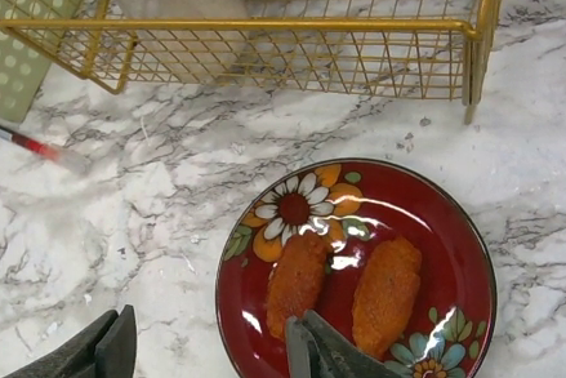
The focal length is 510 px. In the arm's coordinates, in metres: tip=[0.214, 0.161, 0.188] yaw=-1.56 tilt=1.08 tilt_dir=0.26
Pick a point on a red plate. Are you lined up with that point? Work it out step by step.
Red plate: at (390, 208)
Going straight down, the gripper lands at: (347, 329)
Gap right in the picture ≈ 0.031 m
Gap up in the picture ≈ 0.069 m
Picture right, in the arm's axes = (cos(yaw), sin(yaw)) = (cos(-1.56), sin(-1.56)) = (0.011, -1.000)
Picture up, in the arm's axes = (-sin(yaw), cos(yaw)) = (1.000, 0.011)
Move = gap right × picture right + gap up × picture up = 0.031 × (0.011, -1.000) + 0.069 × (1.000, 0.011) = (0.069, -0.030) m
Goal = tip + move = (0.214, 0.161) + (0.069, -0.030) = (0.283, 0.131) m
Distance to move = √(0.069² + (-0.030)²) = 0.075 m
Lined up (within 0.02 m)? 0.075 ≥ 0.02, so no
